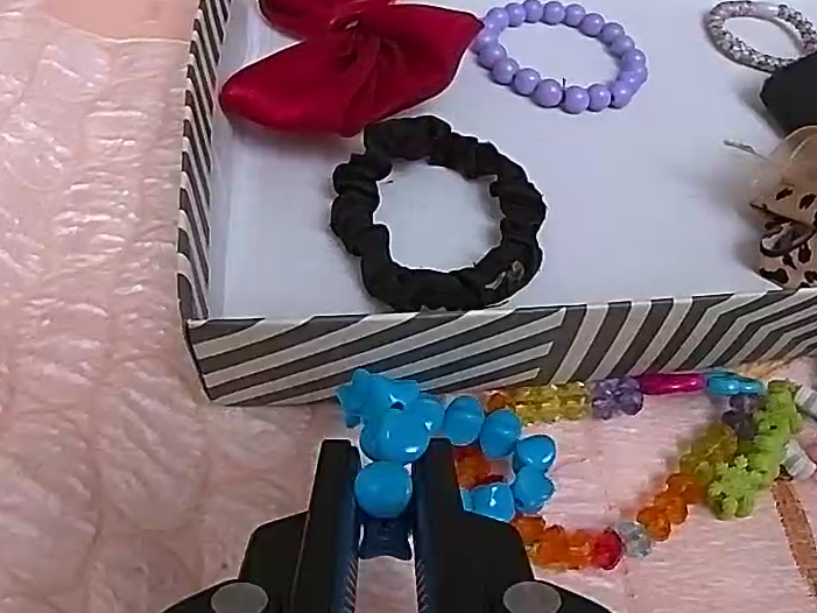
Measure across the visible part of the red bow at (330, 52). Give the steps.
True size ≈ 7.7 cm
Edge pixels: (241, 69), (480, 24)
Size in pixels = √((480 - 241)² + (69 - 24)²) = 243 px
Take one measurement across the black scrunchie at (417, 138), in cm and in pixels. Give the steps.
True size ≈ 6.0 cm
Edge pixels: (331, 213), (544, 213)
Size in pixels = 544 - 331 = 213 px
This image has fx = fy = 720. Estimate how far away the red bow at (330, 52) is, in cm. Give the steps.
Distance from the camera = focal length · true size / size in pixels = 720 · 7.7 / 243 = 22.8 cm
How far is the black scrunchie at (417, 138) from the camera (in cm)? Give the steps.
Distance from the camera = focal length · true size / size in pixels = 720 · 6.0 / 213 = 20.3 cm
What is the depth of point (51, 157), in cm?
21.6
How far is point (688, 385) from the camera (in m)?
0.171
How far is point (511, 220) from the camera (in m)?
0.198
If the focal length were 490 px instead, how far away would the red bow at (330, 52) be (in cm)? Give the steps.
Distance from the camera = focal length · true size / size in pixels = 490 · 7.7 / 243 = 15.5 cm
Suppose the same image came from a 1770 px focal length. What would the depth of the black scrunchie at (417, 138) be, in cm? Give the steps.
Distance from the camera = focal length · true size / size in pixels = 1770 · 6.0 / 213 = 49.9 cm
